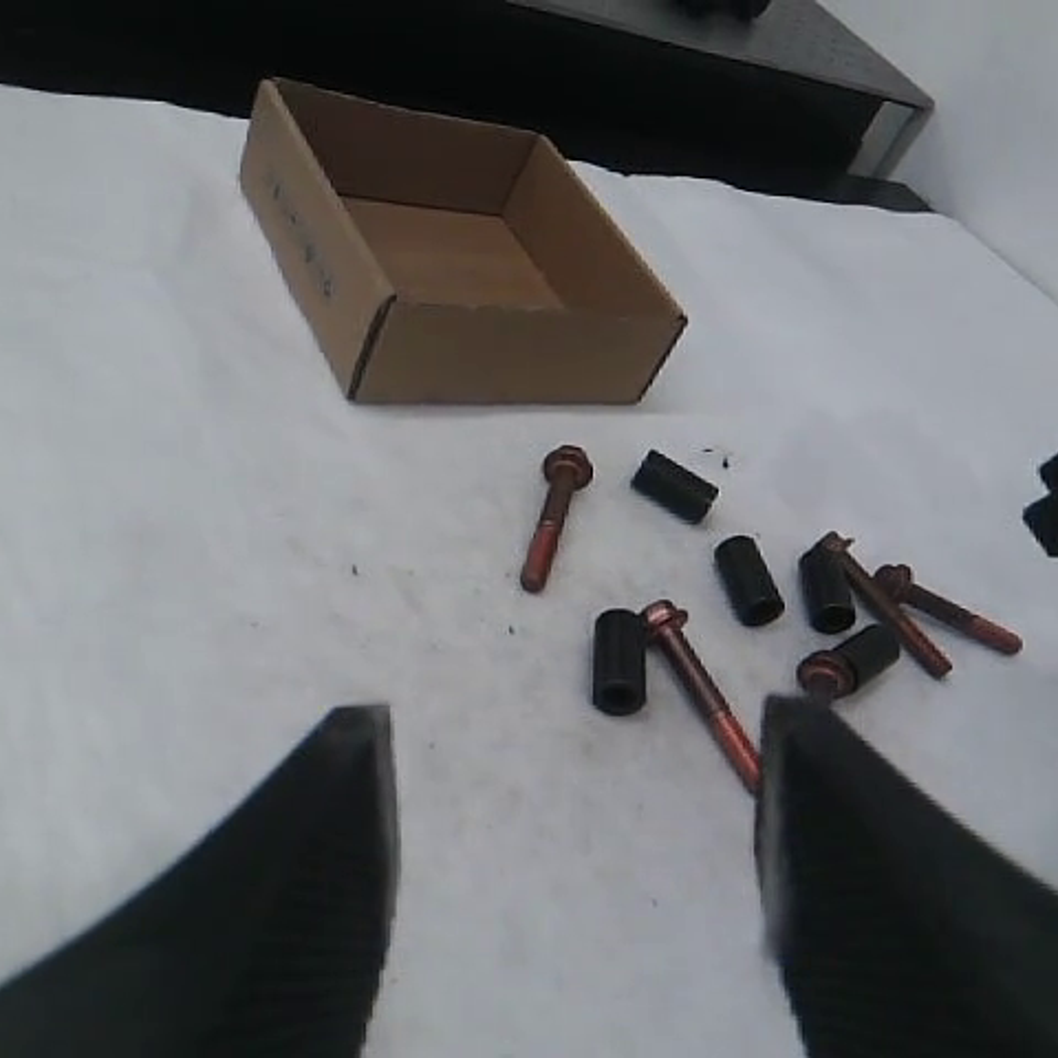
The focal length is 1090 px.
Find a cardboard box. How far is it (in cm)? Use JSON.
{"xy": [457, 245], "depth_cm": 53.2}
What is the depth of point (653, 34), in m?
0.73
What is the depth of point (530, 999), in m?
0.27
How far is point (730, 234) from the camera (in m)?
0.68
